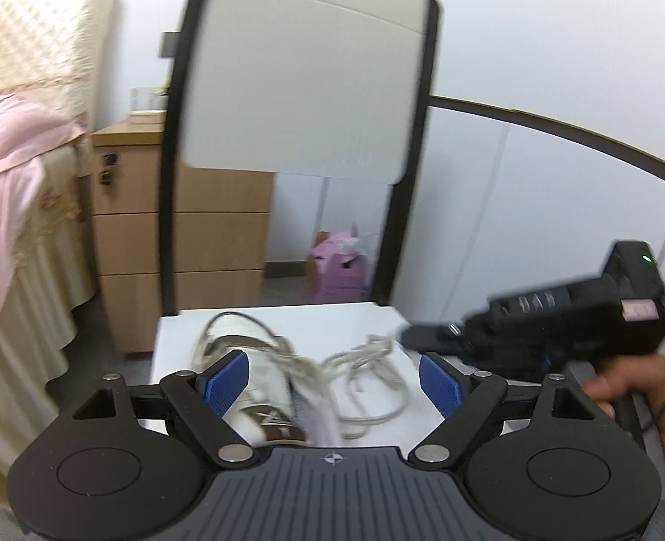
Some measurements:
Say the depth of the spot at <139, 150>. In m, please. -> 0.551
How far is the spot at <394, 283> from me, looking through this camera? In m, please. -> 0.519
Need depth of the spot at <250, 298> from the camera. In m, please. -> 0.831
